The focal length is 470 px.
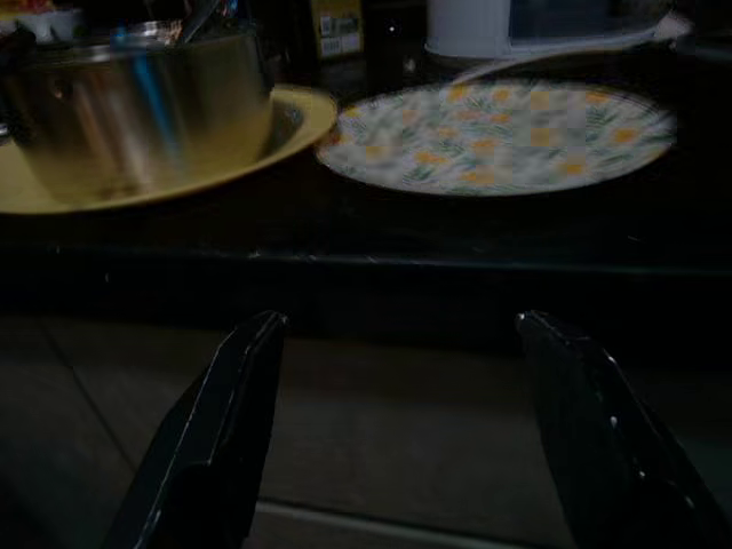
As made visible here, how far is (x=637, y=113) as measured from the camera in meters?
0.254

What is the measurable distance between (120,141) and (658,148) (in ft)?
0.853

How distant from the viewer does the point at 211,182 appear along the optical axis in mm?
236

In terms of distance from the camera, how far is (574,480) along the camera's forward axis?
8.0 centimetres

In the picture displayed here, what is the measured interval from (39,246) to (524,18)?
42.7 centimetres

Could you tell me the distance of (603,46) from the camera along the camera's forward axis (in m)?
0.416

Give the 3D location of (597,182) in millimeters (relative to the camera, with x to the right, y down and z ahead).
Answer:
(99, -38, 200)

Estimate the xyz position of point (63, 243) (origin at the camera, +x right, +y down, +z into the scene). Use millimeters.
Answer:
(-144, -13, 216)

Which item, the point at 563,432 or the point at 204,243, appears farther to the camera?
the point at 204,243

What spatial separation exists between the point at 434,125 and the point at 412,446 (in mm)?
193

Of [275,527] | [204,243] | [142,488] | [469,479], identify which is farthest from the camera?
[275,527]

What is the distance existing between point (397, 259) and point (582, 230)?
0.246ft

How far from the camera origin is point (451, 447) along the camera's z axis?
24.8 cm

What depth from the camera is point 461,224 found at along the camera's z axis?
196 mm

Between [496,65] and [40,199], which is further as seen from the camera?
[496,65]

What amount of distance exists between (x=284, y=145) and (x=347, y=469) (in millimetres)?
199

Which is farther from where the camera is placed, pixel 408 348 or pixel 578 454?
pixel 408 348

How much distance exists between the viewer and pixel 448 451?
9.84 inches

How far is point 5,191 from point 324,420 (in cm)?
20.7

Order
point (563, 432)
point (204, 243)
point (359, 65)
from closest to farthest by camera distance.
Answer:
1. point (563, 432)
2. point (204, 243)
3. point (359, 65)

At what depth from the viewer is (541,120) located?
276mm

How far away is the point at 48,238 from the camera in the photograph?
0.221 metres

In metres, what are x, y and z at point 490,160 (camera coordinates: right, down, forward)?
(0.062, -0.057, 0.240)
